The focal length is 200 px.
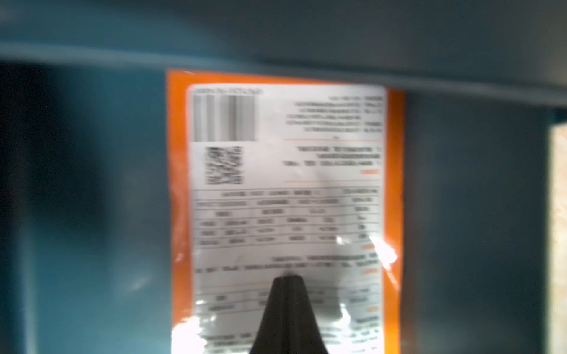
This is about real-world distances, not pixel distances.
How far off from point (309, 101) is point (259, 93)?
0.022 metres

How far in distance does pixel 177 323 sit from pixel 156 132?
0.081 m

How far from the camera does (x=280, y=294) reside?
0.080 m

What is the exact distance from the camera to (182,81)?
8.3cm

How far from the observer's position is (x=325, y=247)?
0.092 meters

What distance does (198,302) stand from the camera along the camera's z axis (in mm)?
87

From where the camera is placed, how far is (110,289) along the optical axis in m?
0.093

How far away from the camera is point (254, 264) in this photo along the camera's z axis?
0.089 metres

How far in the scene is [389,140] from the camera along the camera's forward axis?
0.089 meters

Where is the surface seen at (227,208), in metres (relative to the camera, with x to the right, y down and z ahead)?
(-0.025, 0.014, 0.087)

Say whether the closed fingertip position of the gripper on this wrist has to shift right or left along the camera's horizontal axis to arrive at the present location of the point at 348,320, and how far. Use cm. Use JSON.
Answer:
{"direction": "right", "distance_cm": 2.9}

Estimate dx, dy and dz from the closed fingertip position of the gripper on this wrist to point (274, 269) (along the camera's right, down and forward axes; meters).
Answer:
(-0.005, -0.010, -0.005)

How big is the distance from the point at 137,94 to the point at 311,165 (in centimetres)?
8.6

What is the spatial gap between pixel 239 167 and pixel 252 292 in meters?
0.053

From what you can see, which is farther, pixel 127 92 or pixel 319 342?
pixel 127 92

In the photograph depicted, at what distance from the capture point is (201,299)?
0.286ft

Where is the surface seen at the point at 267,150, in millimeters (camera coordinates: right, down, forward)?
(-7, -10, 85)

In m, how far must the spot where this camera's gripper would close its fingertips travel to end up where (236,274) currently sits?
0.024

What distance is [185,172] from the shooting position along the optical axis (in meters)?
0.086

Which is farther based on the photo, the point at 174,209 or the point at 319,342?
the point at 174,209

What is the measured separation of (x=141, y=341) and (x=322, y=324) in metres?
0.085

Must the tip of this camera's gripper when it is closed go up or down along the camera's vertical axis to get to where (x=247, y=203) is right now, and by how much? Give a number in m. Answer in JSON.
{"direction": "up", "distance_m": 0.039}

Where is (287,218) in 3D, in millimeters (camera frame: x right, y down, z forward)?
(1, 18, 89)
